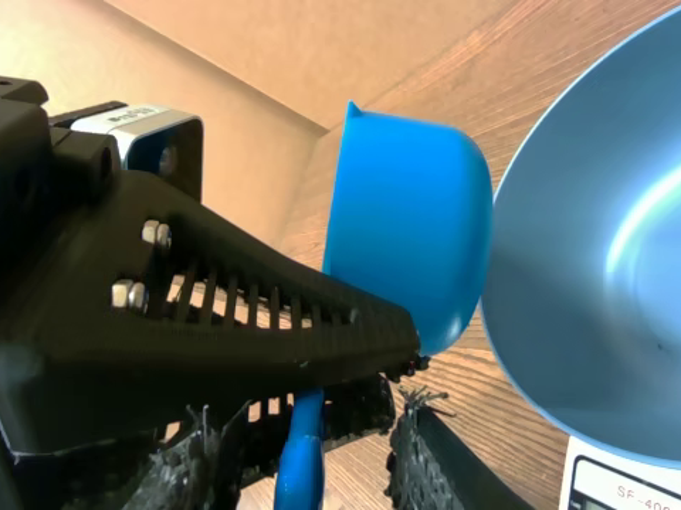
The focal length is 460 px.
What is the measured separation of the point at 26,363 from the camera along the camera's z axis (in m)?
0.058

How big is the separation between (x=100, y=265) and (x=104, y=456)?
0.040 m

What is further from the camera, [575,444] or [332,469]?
[332,469]

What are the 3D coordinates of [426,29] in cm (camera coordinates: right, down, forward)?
(10.3, -27.3, 55.5)

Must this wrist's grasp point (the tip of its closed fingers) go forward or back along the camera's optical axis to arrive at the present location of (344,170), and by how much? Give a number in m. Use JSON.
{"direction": "forward", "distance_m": 0.033}

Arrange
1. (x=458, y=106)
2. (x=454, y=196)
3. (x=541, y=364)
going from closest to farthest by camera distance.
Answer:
(x=454, y=196) → (x=541, y=364) → (x=458, y=106)

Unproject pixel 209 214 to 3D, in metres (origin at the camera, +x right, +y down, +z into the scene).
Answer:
(-0.031, -0.009, 0.106)

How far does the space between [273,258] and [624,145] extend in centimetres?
19.4

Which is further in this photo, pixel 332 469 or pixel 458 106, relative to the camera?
pixel 458 106

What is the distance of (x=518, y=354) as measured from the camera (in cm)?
19.8

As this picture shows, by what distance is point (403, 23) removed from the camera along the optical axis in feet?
1.832

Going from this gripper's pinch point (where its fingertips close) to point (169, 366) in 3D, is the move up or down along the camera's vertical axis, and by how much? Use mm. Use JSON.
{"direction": "up", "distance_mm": 17}

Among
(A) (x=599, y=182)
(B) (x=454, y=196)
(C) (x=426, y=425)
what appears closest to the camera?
(C) (x=426, y=425)

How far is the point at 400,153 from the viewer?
0.129 meters

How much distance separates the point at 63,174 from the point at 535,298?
0.671 feet

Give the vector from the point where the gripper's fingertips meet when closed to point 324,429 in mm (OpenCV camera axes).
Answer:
(0, 3, 4)

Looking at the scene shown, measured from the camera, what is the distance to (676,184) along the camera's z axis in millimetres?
216

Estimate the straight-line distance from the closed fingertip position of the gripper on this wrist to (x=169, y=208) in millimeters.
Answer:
57

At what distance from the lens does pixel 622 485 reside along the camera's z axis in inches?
8.18

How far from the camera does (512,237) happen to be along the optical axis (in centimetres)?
22.9

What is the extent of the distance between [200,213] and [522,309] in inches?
6.55

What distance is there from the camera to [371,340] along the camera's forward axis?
3.78 inches

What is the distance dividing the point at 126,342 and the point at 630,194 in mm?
239

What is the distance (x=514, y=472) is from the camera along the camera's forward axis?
280 millimetres

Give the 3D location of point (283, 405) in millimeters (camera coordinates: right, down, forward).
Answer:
(-13, 34, 102)

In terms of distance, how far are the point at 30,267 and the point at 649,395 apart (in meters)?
0.219

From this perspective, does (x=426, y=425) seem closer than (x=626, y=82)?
Yes
